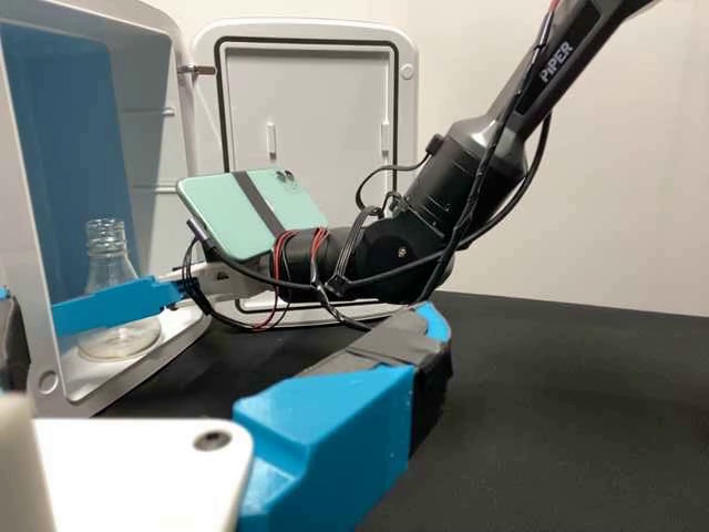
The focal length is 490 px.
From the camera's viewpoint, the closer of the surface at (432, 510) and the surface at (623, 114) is the surface at (432, 510).
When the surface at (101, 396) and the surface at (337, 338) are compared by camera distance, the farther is the surface at (337, 338).
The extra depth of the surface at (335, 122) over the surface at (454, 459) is 7.6 in.
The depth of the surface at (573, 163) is 26.2 in.
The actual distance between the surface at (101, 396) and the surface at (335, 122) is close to 14.8 in.
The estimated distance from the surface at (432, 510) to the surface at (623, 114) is 21.5 in.
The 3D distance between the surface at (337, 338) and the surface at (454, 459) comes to 9.7 in.
